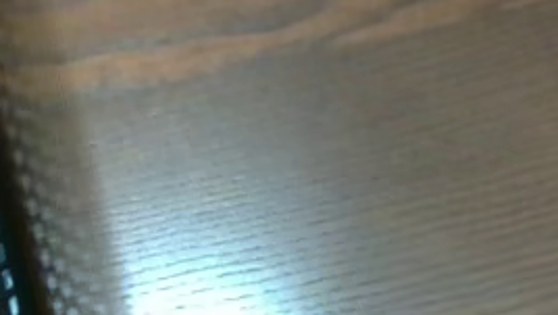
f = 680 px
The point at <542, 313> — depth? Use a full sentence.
Seen from the camera, the point at <542, 313> lies at a depth of 32.0 centimetres.

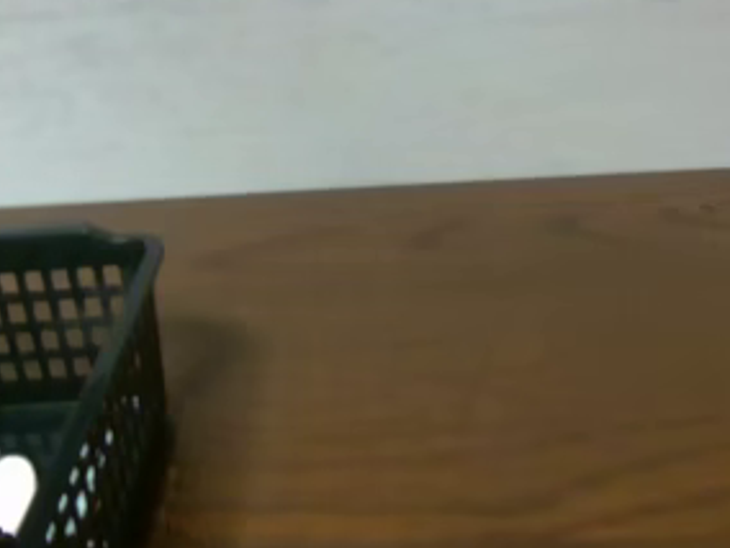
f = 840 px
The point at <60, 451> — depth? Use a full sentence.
Seen from the camera, the point at <60, 451> lies at a depth of 25.2 centimetres.

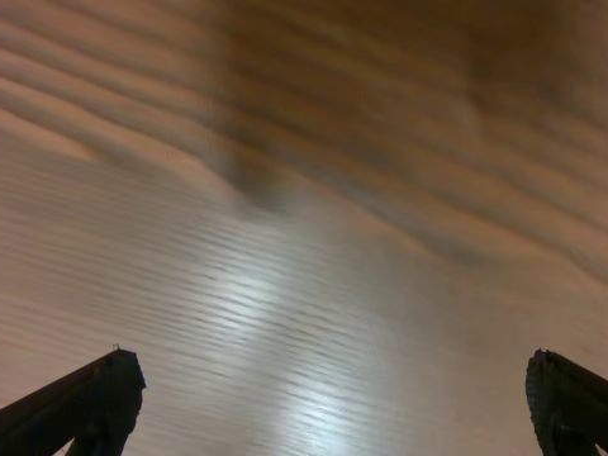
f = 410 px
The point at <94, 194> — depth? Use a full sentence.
Seen from the camera, the point at <94, 194> lies at a depth of 16.8 centimetres.

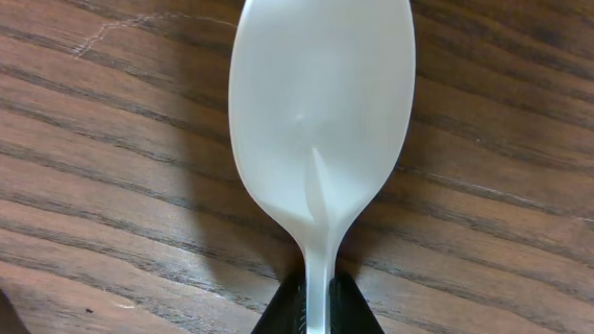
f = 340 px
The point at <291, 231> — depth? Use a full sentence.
Seen from the camera, the point at <291, 231> lies at a depth of 8.6 centimetres.

